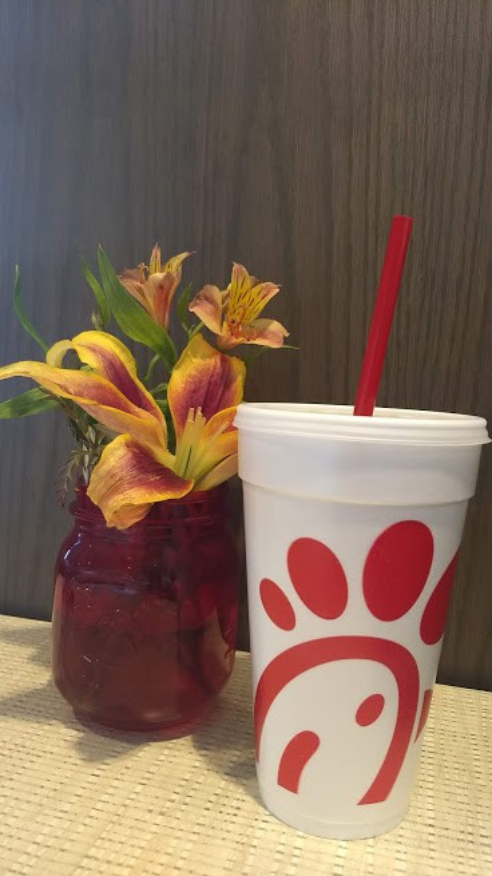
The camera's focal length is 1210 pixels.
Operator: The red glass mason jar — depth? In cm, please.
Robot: Maybe 58.9 cm.
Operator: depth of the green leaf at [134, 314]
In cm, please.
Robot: It's about 59.2 cm away.
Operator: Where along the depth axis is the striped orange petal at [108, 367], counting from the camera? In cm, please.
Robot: 58.0 cm, roughly.
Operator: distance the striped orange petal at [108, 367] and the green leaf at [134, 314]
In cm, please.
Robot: Around 3.1 cm.
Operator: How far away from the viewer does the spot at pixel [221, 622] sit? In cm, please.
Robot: It's roughly 61.7 cm from the lens.
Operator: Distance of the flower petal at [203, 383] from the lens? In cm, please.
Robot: The camera is 58.8 cm from the flower petal at [203, 383].
